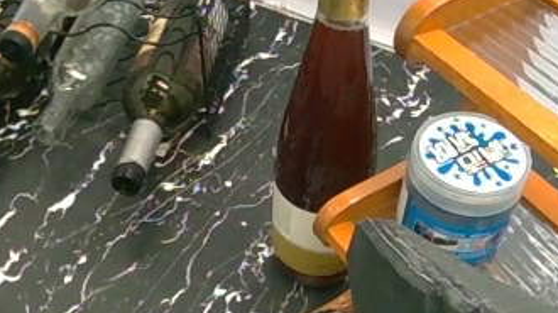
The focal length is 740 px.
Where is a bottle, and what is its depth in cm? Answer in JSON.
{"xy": [328, 119], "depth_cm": 48.5}
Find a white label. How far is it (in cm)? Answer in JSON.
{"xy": [295, 220], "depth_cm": 55.5}
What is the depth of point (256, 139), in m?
0.732
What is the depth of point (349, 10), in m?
0.430
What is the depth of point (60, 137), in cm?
69.7
